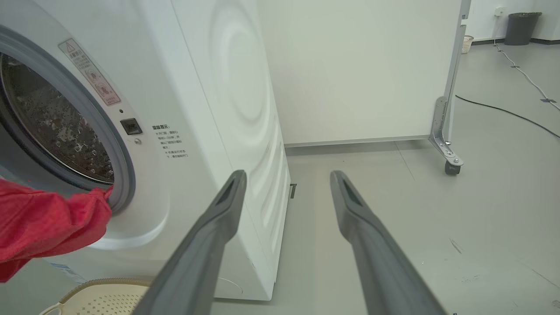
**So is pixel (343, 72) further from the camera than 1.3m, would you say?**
no

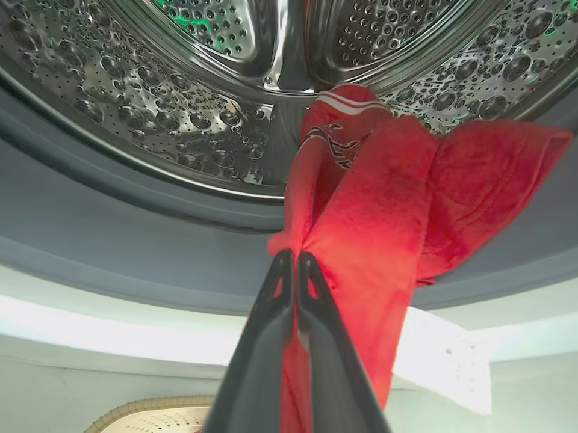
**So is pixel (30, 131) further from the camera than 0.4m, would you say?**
no

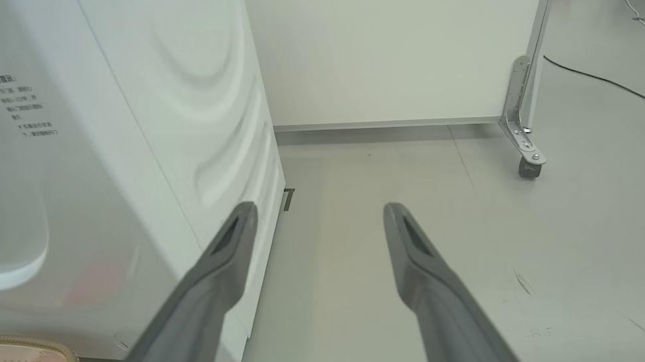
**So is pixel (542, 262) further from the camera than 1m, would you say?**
no

